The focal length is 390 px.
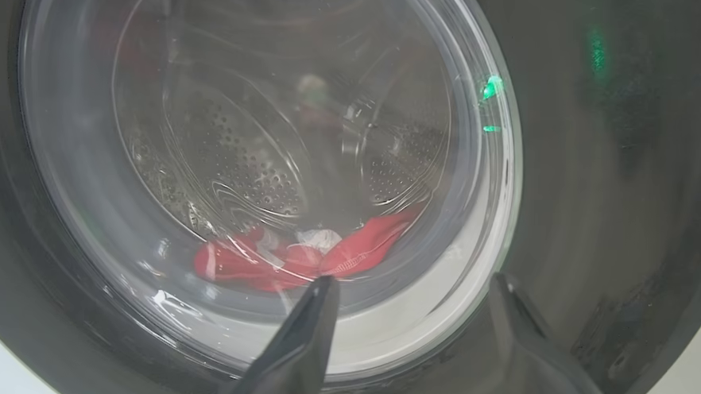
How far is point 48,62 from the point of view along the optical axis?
301mm

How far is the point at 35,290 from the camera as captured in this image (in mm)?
308

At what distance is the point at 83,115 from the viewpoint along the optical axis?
0.331 metres

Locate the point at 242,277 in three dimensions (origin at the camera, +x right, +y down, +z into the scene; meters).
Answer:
(-0.101, 0.079, 0.384)

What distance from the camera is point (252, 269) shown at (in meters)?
0.390

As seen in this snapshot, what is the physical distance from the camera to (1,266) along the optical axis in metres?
0.302

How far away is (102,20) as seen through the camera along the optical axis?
0.299 metres

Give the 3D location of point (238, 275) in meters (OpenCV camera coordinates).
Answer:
(-0.105, 0.076, 0.385)

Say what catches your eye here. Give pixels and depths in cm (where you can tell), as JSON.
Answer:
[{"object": "drum", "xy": [238, 160]}, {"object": "clothes", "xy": [350, 250], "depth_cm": 39.1}]

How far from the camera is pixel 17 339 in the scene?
0.306m

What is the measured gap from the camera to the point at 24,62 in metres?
0.293
